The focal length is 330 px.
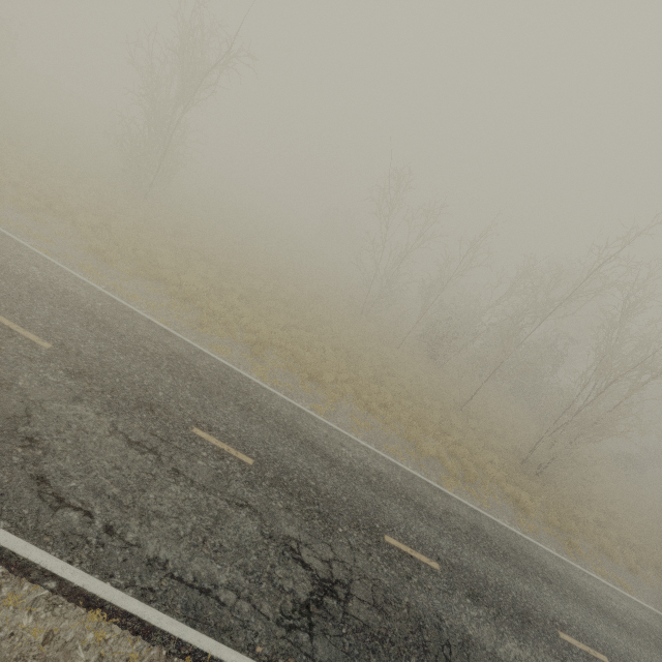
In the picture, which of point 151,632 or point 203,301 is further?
point 203,301

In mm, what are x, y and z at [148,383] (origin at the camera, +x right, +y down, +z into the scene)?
(-4981, 1425, 9031)

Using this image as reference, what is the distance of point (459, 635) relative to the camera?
7688mm

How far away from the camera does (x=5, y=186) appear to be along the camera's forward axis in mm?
13984

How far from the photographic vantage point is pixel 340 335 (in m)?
20.7

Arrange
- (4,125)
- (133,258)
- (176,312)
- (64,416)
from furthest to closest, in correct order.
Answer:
(4,125) → (133,258) → (176,312) → (64,416)

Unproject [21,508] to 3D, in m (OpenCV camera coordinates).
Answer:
(-5.11, 2.92, 5.46)

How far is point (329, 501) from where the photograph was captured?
895 centimetres

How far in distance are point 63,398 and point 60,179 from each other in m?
16.6

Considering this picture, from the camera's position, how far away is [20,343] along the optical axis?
7918 millimetres

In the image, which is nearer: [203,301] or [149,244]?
[203,301]

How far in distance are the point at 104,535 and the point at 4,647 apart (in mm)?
1568

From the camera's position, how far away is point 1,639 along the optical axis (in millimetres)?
4375

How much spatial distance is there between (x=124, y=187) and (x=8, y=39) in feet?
74.3

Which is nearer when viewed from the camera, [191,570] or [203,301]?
[191,570]

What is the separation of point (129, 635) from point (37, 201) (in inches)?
707

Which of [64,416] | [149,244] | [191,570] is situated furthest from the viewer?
[149,244]

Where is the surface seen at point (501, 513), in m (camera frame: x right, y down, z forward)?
(7.03, 7.54, 13.67)

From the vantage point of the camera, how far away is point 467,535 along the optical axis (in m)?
10.9

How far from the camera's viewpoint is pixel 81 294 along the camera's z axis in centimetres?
1075

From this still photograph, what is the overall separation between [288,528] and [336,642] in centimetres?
222

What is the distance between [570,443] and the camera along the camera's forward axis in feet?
59.9

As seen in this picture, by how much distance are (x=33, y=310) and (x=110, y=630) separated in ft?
26.4
